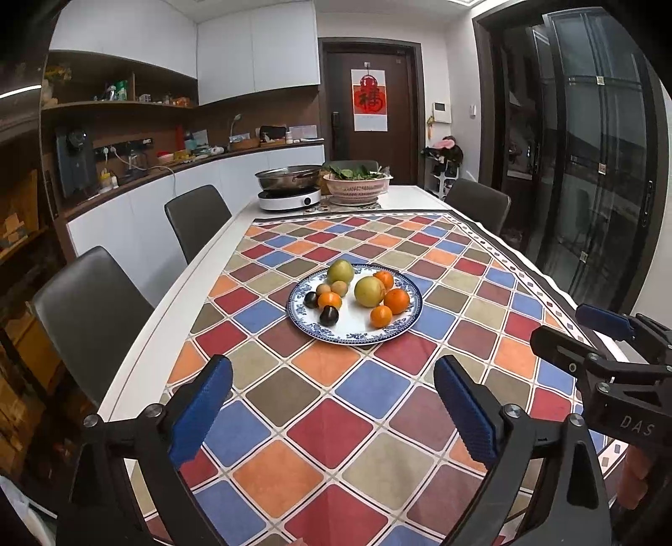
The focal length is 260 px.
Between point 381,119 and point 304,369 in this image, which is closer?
point 304,369

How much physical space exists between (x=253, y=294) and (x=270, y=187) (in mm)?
596

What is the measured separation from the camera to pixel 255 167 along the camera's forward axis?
1906 millimetres

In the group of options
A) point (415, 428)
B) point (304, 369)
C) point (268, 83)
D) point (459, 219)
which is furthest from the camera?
point (268, 83)

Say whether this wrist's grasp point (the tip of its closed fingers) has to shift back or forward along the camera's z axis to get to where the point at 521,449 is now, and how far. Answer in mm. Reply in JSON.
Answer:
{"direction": "back", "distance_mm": 84}

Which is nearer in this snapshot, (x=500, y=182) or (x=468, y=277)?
(x=468, y=277)

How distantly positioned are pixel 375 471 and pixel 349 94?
270.8cm

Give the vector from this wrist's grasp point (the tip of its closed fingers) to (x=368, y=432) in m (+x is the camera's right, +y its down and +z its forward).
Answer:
(0.038, 0.121, 0.110)

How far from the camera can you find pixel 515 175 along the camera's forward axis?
66.36 inches

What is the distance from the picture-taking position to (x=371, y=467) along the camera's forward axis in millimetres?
205

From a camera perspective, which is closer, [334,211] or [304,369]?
[304,369]

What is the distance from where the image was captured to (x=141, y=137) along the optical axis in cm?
124.3

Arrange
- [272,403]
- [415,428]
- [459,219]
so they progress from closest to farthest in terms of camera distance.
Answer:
[415,428]
[272,403]
[459,219]

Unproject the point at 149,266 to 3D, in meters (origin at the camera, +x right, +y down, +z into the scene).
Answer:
(-0.886, -0.094, 1.015)

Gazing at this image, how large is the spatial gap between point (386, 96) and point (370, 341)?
2.601 metres

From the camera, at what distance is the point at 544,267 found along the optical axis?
48.94 inches

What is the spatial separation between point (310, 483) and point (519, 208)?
2440mm

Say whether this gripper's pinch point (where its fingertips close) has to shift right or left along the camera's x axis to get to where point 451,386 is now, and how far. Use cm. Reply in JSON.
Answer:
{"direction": "right", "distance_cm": 4.9}

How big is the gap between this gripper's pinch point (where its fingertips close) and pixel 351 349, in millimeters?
224

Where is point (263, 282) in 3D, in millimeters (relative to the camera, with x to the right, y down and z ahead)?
(-141, -5, 510)

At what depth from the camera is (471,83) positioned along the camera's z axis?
1434mm

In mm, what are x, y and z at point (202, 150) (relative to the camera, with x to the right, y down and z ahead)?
(-1176, -1217, 1884)

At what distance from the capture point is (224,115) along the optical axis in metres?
1.836

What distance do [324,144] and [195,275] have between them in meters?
1.858

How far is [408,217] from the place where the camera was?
2.694 feet

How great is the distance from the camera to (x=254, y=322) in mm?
404

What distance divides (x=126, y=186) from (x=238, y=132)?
1.478m
